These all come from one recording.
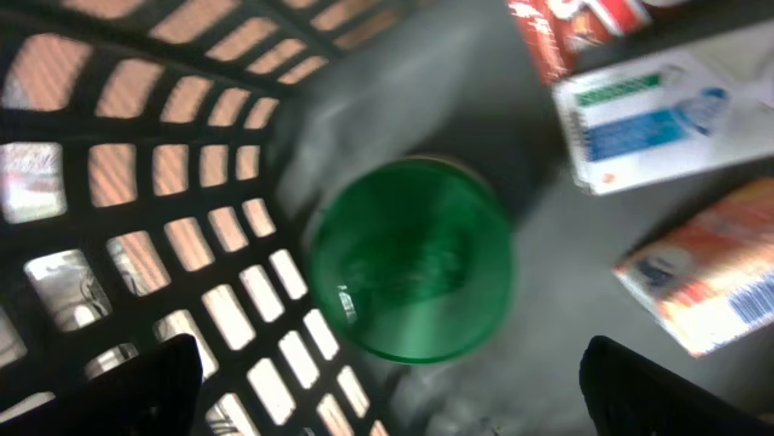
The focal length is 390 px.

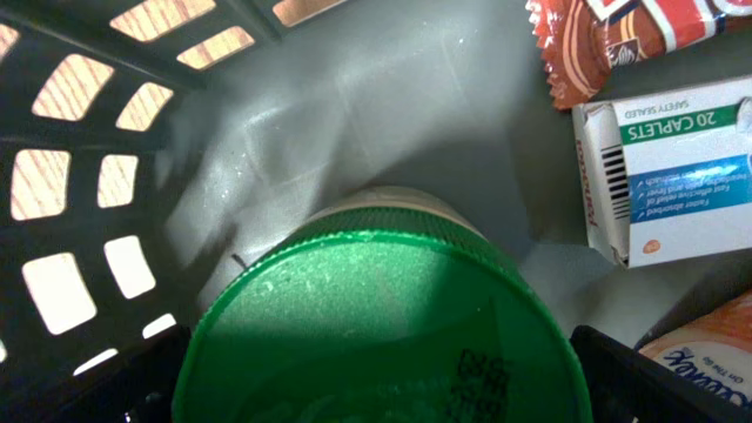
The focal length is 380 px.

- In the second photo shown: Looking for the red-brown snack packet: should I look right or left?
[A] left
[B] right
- [B]
